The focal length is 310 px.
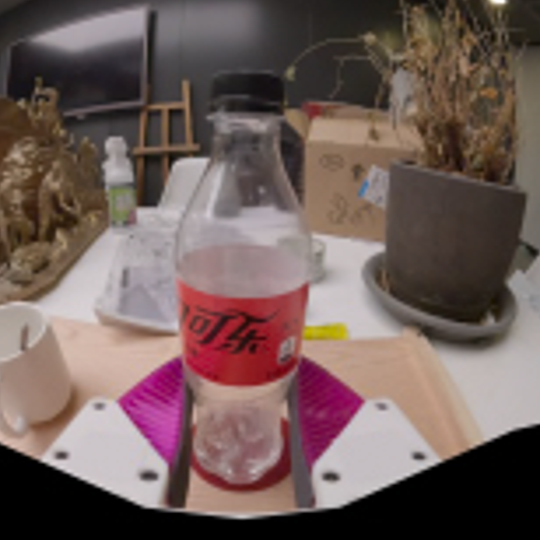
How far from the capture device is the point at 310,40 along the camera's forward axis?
1870 mm

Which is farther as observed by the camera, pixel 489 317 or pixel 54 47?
pixel 54 47

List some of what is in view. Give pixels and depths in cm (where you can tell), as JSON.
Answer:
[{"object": "white table", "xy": [517, 369]}, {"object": "wooden board", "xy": [376, 383], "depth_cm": 28.5}, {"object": "potted dry plant", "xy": [454, 201], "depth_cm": 29.1}, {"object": "white cup", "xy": [15, 366], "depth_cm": 15.4}, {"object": "bottle", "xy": [243, 289], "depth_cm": 9.5}]

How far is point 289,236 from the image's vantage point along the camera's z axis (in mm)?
98

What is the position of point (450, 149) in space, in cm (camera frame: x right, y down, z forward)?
(24.2, -15.0, 32.8)

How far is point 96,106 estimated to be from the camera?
1.823 m

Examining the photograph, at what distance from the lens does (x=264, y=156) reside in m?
0.095

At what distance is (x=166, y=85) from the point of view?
1.901 meters

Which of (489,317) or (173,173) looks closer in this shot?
(489,317)

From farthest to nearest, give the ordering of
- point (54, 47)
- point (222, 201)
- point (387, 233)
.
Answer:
point (54, 47) → point (387, 233) → point (222, 201)

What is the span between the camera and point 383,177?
0.607 metres

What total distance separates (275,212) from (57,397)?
0.242m

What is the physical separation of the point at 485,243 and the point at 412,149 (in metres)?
0.363

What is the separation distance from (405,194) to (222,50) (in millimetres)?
2203

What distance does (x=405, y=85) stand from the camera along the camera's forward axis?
1621 millimetres

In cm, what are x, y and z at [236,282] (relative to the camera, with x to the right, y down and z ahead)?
(-1.0, 0.4, 9.4)

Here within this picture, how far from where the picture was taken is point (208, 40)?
5.879ft

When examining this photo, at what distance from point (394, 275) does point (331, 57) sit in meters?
2.279
